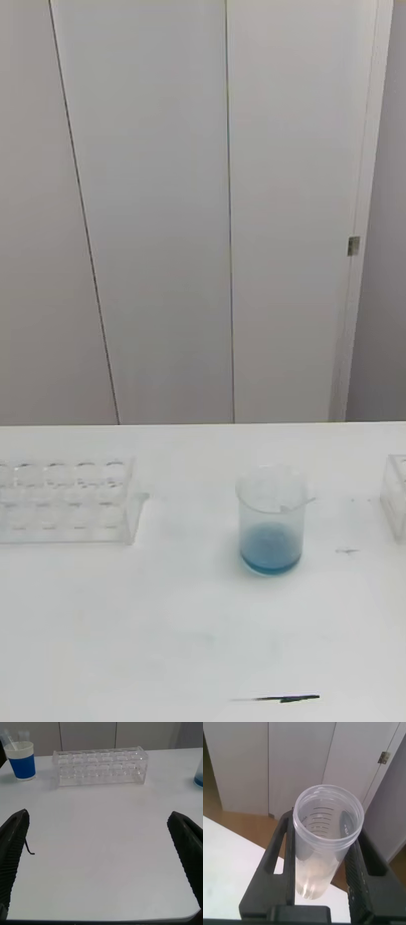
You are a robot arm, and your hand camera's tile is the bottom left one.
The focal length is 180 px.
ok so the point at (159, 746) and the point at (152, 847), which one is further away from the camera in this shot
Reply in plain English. Given the point at (159, 746) and the point at (152, 847), the farther one from the lens is the point at (159, 746).
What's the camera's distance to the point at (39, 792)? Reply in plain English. The estimated depth of the point at (39, 792) from the camera is 45.4 cm.
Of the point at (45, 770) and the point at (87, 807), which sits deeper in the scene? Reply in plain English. Out of the point at (45, 770) and the point at (87, 807), the one further from the camera is the point at (45, 770).
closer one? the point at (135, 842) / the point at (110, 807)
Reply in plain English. Of the point at (135, 842) and the point at (110, 807), nearest the camera position is the point at (135, 842).
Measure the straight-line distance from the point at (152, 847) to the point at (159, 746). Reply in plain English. Taking depth into account, the point at (152, 847) and the point at (159, 746) are 104.6 cm apart.
